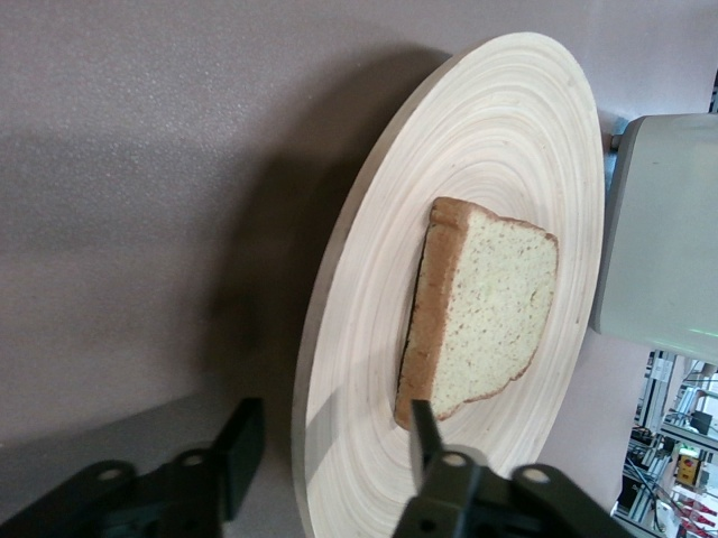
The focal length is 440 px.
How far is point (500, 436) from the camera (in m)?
0.321
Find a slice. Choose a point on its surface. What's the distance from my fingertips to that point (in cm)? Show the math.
Where the fingertips would meet: pixel (335, 438), depth ≈ 16.4 cm
Slice: pixel (487, 274), depth ≈ 22.8 cm
Ahead = object depth - fingertip depth = 22.8 - 16.4 = 6.4 cm
Right of the fingertips ≈ 7.6 cm
Down from the fingertips ≈ -6.2 cm
Distance = √(ahead² + right² + down²) = √(6.4² + 7.6² + (-6.2)²) = 11.7 cm
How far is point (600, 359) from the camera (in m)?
0.605
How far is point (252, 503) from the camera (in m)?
0.179
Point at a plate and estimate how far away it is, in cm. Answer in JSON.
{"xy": [497, 131], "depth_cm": 22.5}
